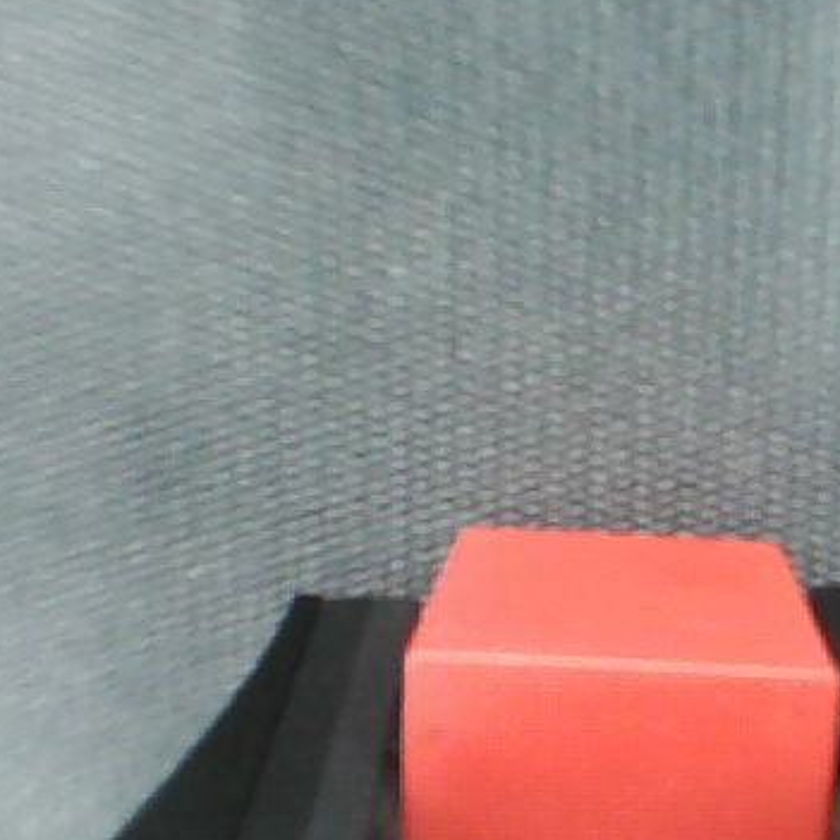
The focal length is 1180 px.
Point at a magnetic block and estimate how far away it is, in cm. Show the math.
Pixel: (625, 695)
Edge pixels: (405, 746), (836, 746)
Size in the image = 836 - 405 = 431 px
Actual size ~ 3.3 cm
Distance from the camera = focal length * actual size / size in the image = 1180 * 3.3 / 431 = 9.0 cm
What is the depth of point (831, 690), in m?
0.090
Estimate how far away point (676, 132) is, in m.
0.121
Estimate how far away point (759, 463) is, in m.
0.125
